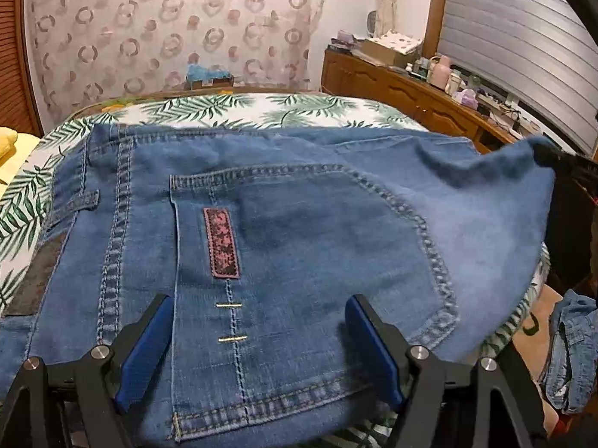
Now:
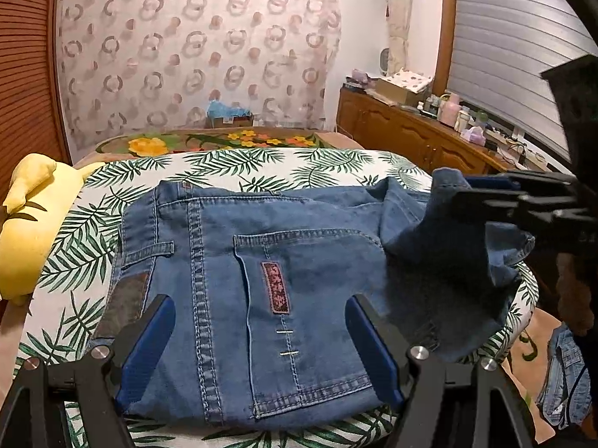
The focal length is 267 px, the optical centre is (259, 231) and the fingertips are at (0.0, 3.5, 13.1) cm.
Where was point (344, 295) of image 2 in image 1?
[319, 253]
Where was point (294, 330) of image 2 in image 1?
[243, 303]
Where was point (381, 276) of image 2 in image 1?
[372, 226]
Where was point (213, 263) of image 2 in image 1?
[141, 213]
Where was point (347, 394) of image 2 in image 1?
[322, 405]
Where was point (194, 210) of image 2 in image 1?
[125, 151]
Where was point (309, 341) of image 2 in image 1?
[265, 321]
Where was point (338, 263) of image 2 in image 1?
[312, 209]
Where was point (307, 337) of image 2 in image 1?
[262, 315]
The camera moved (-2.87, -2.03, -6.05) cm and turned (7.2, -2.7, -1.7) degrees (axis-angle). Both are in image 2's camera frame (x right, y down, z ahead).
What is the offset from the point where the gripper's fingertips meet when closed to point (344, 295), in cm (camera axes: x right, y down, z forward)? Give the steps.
In image 1: (319, 253)
Lens distortion: too large to triangulate
Estimated depth ≈ 20.1 cm
Right of the camera ≈ 6.8 cm
Down from the camera ≈ 5.1 cm
From the fingertips = (right, down, depth) - fingertips = (6.8, 5.1, 20.1) - (0.0, 3.5, 13.1) = (6.8, 1.6, 7.0) cm
If I closed now, would that point be between the fingertips? no
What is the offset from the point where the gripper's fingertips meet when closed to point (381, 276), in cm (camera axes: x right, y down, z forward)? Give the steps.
In image 1: (372, 226)
Lens distortion: too large to triangulate
Estimated depth ≈ 21.5 cm
Right of the camera ≈ 10.7 cm
Down from the camera ≈ 4.0 cm
From the fingertips = (right, down, depth) - fingertips = (10.7, 4.0, 21.5) - (0.0, 3.5, 13.1) = (10.7, 0.5, 8.4) cm
If I closed now, would that point be between the fingertips? no
